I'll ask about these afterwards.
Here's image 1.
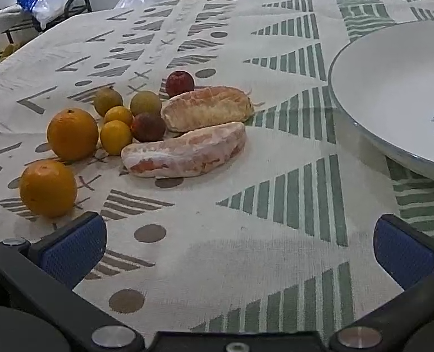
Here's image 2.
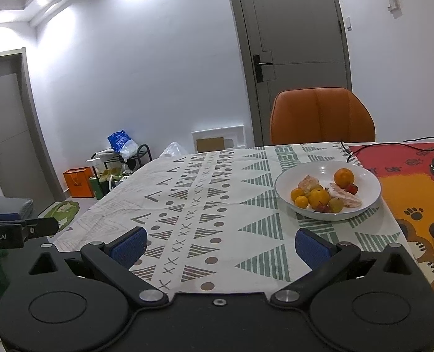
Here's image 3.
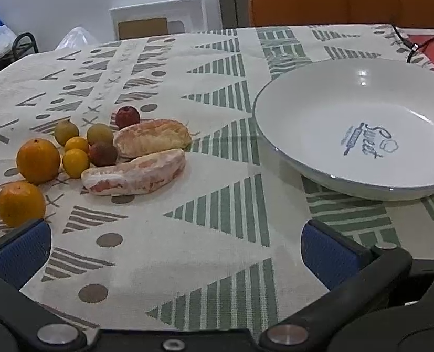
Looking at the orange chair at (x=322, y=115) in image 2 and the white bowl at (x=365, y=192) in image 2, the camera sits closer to the white bowl.
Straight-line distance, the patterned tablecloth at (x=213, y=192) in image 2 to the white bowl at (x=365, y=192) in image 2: 32.7 centimeters.
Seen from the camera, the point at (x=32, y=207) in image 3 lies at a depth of 27.0 centimeters.
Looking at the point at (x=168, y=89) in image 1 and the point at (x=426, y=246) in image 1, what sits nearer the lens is the point at (x=426, y=246) in image 1.
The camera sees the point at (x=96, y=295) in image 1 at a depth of 20.9 centimeters.
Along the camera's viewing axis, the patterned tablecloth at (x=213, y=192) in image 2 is 52.5 centimeters out.
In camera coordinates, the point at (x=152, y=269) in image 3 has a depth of 24.1 centimeters.
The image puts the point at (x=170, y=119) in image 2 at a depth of 204.0 centimeters.
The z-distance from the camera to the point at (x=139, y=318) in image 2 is 4.7 centimeters.
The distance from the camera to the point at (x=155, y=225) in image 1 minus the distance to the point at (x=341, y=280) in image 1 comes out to 5.3 centimeters.
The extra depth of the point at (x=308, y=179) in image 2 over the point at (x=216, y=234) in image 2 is 6.2 centimeters.
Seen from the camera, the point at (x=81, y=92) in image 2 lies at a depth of 208.2 centimeters.
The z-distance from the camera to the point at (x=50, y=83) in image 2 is 209.6 centimeters.
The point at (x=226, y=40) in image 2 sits 165.3 centimeters from the camera.
